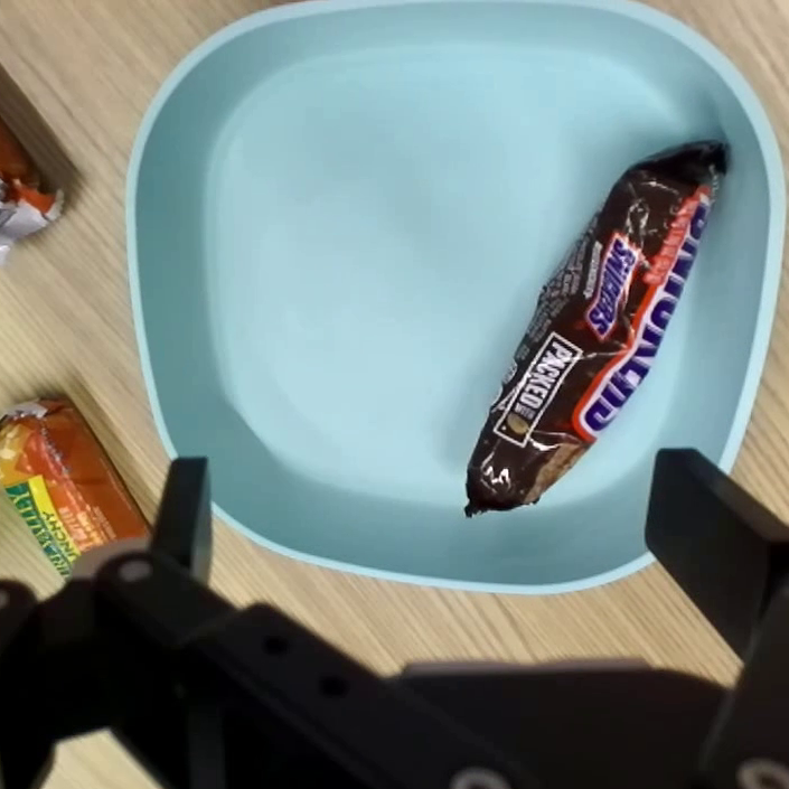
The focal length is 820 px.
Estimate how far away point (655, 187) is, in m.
0.209
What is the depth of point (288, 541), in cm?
29.7
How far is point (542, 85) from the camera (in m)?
0.233
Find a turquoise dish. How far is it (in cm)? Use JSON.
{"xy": [360, 245], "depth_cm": 26.9}
